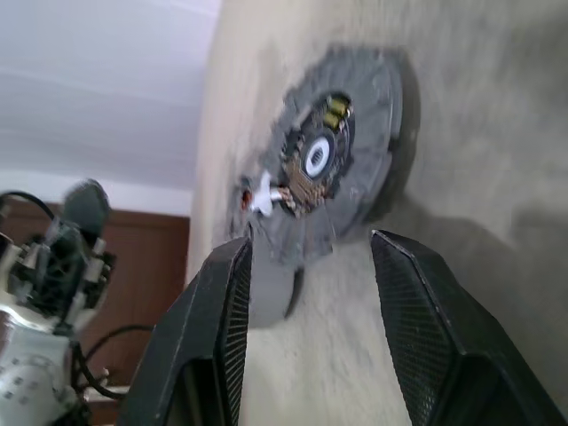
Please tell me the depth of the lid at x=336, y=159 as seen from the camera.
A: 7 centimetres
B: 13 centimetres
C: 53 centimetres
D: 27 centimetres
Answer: B
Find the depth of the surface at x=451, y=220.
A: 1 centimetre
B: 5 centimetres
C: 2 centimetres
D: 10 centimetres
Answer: D
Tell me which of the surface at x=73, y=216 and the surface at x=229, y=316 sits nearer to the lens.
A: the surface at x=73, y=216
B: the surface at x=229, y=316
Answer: B
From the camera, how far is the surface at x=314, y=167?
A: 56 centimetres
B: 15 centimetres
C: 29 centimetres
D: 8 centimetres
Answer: B
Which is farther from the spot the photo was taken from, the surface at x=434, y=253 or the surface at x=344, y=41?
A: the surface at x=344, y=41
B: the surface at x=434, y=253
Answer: A
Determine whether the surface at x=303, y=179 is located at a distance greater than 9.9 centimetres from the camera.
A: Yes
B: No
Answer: A
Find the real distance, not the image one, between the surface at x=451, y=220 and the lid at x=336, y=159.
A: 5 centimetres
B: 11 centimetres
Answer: A
